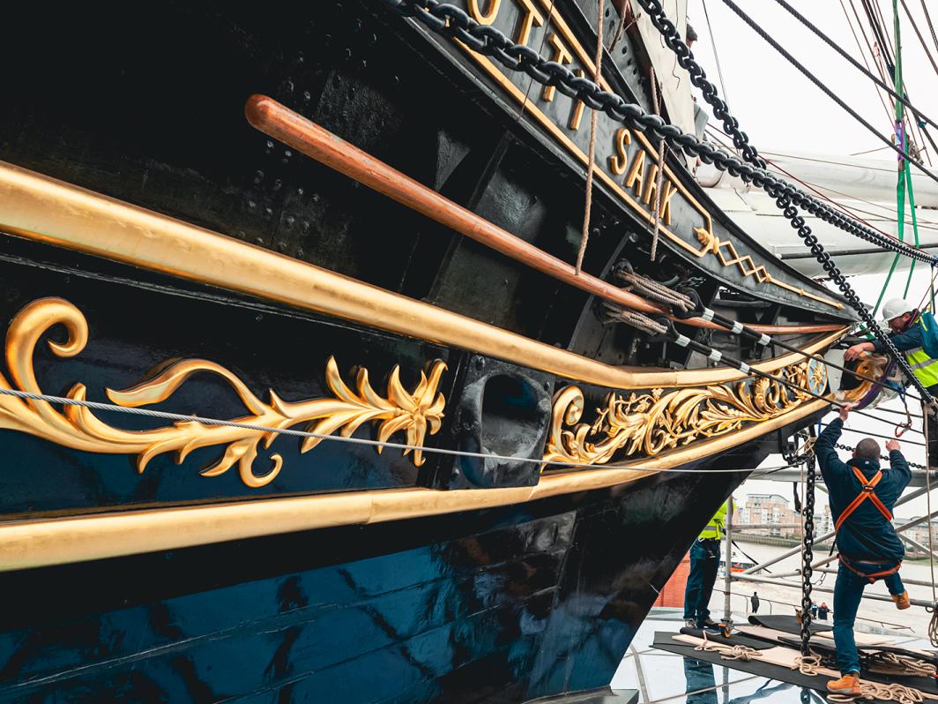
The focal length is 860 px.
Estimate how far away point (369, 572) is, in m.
3.362
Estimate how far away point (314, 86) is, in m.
2.917
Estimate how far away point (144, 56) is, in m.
2.624
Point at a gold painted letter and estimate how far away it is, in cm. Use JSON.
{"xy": [557, 57], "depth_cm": 330.8}
